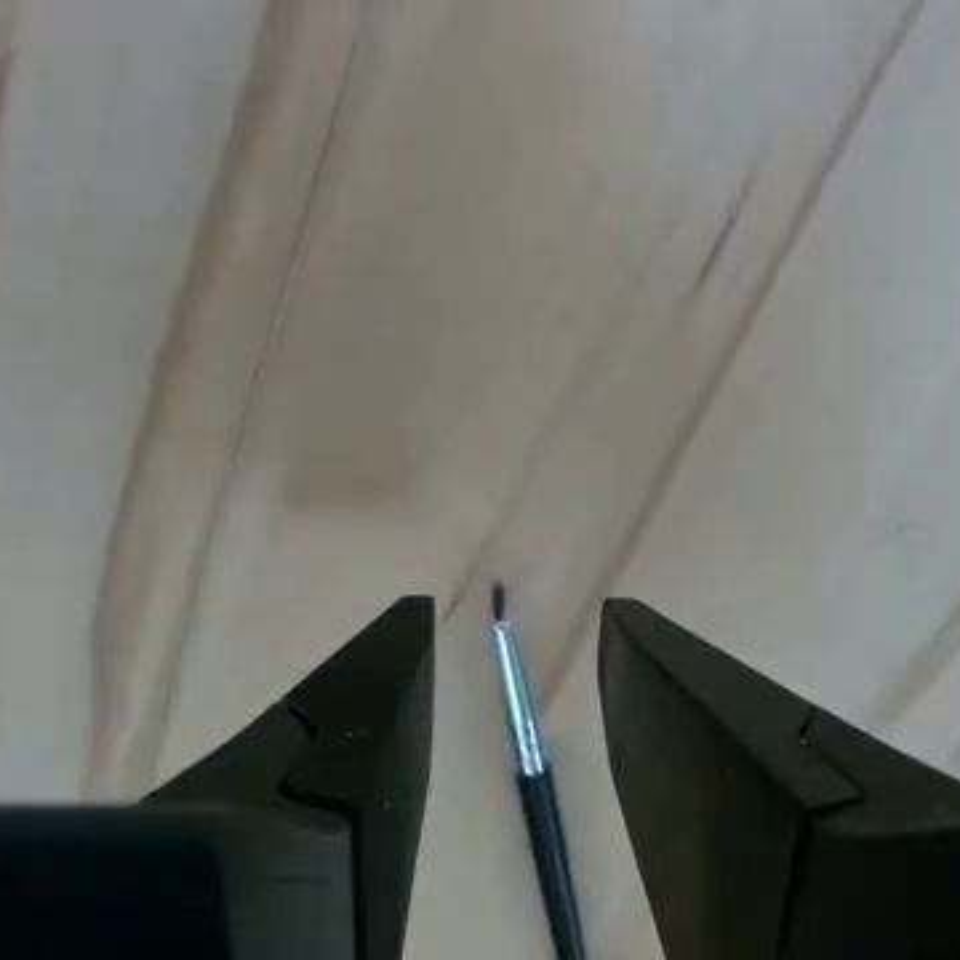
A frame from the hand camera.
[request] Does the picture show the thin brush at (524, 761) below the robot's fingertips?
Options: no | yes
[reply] yes
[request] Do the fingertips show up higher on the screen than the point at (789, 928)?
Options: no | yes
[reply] yes
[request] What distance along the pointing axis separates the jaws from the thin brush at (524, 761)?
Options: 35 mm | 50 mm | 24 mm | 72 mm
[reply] 24 mm
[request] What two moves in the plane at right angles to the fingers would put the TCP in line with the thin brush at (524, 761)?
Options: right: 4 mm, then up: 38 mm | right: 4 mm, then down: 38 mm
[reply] right: 4 mm, then down: 38 mm
